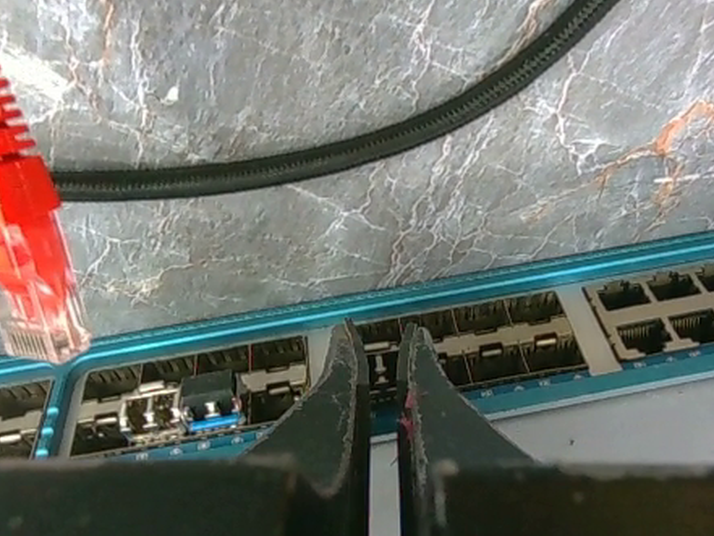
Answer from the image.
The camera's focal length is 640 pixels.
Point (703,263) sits one hundred sixty-seven millimetres from the camera.
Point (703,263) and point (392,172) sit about ninety-one millimetres from each other.
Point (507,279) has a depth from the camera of one hundred seventy millimetres.
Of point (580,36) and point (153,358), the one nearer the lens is point (580,36).
